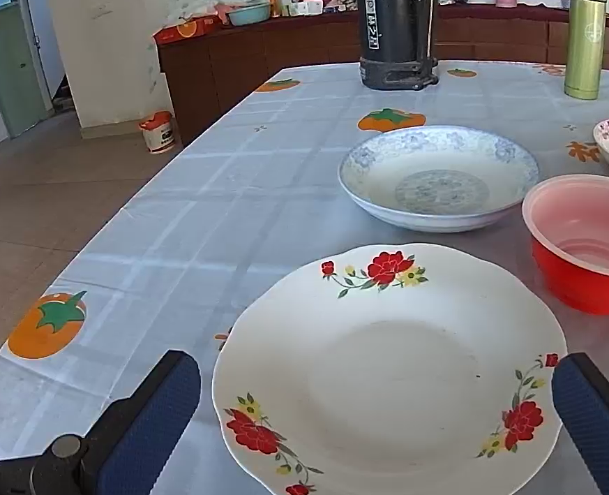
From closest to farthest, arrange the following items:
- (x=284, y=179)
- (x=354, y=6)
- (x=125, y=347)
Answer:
(x=125, y=347)
(x=284, y=179)
(x=354, y=6)

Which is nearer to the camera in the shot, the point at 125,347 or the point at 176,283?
the point at 125,347

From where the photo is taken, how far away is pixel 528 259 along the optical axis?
0.278 metres

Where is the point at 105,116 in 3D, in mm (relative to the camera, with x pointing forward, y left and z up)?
(3577, 1896, 1173)

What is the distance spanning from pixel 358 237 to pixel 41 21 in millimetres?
6327

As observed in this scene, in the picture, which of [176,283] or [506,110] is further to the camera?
[506,110]

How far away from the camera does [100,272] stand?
36.3 cm

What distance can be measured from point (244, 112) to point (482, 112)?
0.371m

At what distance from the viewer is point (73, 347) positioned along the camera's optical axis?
28.9cm

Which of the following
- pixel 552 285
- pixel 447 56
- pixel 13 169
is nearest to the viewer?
pixel 552 285

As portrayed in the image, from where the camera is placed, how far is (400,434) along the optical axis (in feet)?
0.631

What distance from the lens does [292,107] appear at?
0.641 metres

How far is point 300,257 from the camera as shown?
328mm

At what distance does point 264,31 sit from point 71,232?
1.625m

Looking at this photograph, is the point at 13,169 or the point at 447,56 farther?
the point at 13,169

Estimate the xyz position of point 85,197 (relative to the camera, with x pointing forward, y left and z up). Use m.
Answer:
(2.631, 1.501, 0.319)

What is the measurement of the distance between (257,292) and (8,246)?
109.09 inches

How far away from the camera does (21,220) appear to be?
257.4 centimetres

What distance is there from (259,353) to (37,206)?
3.180 meters

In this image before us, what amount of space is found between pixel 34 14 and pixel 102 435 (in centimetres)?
660.6

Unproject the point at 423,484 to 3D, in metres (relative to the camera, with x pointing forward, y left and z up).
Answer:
(0.162, -0.048, -0.105)

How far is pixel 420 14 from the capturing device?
0.567m

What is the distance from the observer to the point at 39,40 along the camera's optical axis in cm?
465.4
